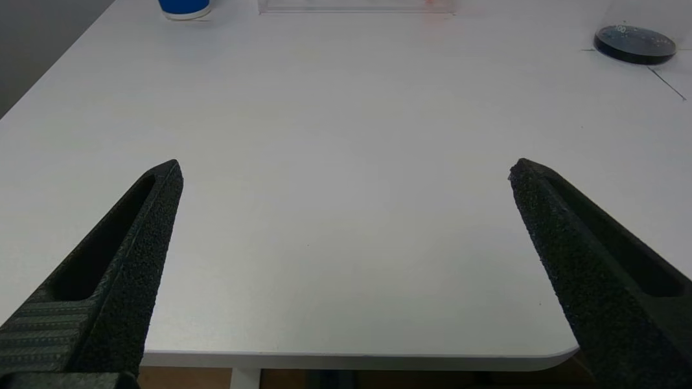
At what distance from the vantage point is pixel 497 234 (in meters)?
0.27

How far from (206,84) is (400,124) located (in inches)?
7.41

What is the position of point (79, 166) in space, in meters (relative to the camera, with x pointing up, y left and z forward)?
(0.022, 0.202, 0.301)

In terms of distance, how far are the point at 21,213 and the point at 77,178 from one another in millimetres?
43

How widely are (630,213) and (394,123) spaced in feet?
0.58

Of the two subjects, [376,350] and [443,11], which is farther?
[443,11]

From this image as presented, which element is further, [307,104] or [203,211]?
[307,104]

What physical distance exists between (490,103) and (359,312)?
243mm

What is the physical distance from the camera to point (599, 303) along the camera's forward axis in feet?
0.28

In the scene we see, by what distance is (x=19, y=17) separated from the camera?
0.68 meters

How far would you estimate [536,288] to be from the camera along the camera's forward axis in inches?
9.68

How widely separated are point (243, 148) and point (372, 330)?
0.17 m

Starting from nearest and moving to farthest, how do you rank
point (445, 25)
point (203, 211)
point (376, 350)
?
1. point (376, 350)
2. point (203, 211)
3. point (445, 25)

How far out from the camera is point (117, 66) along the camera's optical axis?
0.41 meters

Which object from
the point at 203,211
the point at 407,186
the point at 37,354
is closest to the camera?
the point at 37,354

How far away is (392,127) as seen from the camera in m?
0.35

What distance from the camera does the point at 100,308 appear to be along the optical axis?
7.1 centimetres

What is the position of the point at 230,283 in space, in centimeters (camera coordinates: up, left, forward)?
(-5.1, 6.6, 23.8)

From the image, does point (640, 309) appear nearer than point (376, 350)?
Yes

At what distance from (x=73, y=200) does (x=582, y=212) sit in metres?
0.30

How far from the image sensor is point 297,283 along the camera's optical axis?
24.0 cm

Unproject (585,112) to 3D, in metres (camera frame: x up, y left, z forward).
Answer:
(0.071, -0.208, 0.375)

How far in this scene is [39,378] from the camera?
58mm
